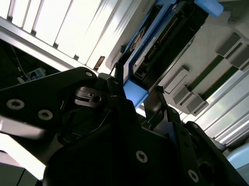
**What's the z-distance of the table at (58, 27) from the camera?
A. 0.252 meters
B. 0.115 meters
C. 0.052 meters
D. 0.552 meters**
A

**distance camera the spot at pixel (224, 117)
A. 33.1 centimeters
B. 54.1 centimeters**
A

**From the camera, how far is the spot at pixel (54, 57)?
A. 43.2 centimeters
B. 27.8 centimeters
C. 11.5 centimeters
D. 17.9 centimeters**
B

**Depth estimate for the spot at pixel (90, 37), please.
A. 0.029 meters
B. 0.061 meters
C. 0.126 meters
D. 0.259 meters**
D

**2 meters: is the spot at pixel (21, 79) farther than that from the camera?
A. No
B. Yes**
A

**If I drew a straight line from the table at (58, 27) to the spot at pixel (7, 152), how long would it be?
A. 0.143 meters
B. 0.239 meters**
B

